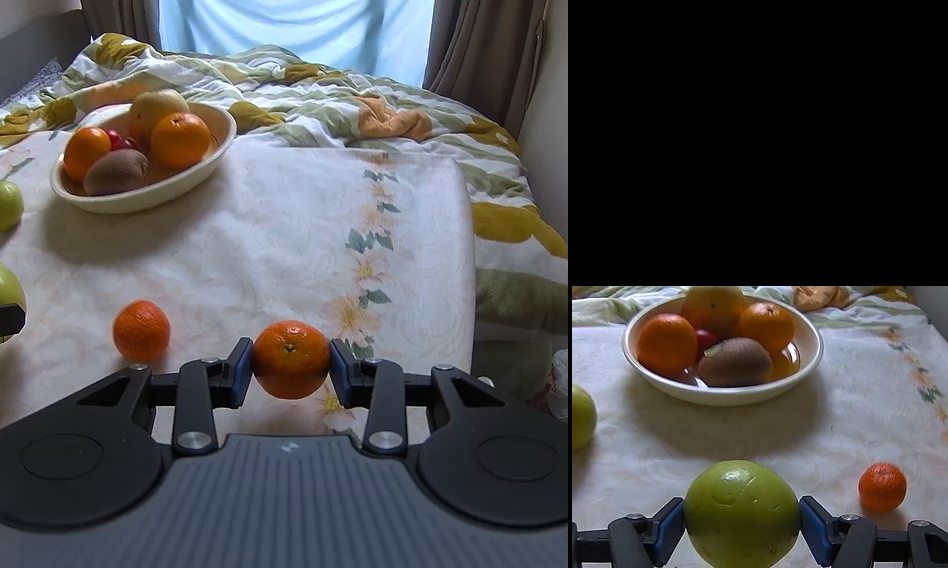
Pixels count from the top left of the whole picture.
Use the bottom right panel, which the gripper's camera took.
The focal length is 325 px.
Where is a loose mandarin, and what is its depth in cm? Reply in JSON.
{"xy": [882, 486], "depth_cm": 20.2}
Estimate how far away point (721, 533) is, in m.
0.12
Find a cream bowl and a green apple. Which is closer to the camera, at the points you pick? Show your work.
Cream bowl: pixel (810, 344), depth: about 31.3 cm
Green apple: pixel (741, 516), depth: about 12.1 cm
Compare the depths: 12.1 < 31.3
Closer to the camera: green apple
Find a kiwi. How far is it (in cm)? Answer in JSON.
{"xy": [736, 361], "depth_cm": 25.8}
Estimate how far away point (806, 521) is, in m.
0.12
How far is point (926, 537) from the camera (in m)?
0.08
